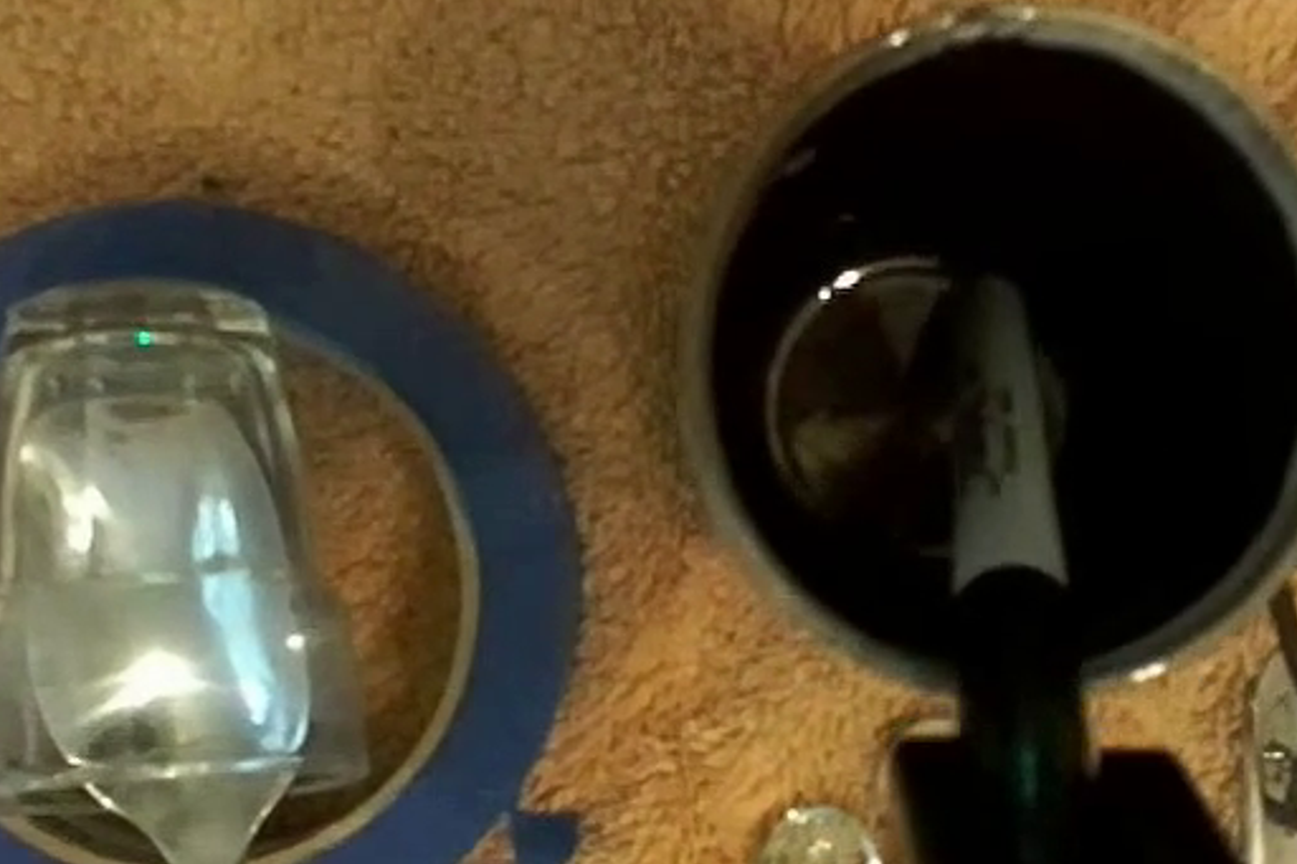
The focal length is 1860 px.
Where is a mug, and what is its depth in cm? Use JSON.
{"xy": [1019, 143], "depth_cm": 22.5}
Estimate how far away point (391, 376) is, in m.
0.256
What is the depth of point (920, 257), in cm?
26.6
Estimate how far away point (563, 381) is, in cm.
27.8
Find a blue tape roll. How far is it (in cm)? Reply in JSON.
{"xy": [333, 295], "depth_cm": 25.5}
